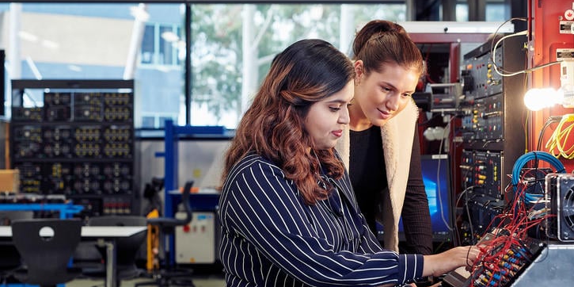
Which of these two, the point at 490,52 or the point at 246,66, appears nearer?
the point at 490,52

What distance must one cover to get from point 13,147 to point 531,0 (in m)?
7.14

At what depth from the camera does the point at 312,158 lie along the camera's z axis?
1.61 m

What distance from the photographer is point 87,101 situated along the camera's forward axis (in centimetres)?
820

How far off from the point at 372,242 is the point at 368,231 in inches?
1.2

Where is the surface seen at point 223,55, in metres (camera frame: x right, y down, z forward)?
(-0.79, -1.10, 8.93)

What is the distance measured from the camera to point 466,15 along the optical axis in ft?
24.6

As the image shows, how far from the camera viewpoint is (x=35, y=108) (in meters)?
8.25

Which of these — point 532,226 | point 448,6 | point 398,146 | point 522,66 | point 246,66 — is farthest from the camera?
point 246,66

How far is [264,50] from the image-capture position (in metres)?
8.92

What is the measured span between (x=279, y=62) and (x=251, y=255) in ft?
1.37

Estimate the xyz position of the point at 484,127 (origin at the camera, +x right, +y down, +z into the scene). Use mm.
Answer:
(831, -68, 2952)

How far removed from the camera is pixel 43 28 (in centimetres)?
914

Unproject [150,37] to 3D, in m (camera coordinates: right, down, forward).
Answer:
(-1.72, -1.34, 9.04)

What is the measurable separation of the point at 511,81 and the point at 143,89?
687cm

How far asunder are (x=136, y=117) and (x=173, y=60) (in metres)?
1.11

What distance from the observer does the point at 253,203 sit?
142 cm

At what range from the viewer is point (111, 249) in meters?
5.13

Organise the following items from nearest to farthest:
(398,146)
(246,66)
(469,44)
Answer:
1. (398,146)
2. (469,44)
3. (246,66)

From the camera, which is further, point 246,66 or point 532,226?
point 246,66

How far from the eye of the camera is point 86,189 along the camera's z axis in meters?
8.18

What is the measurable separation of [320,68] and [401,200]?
2.82 ft
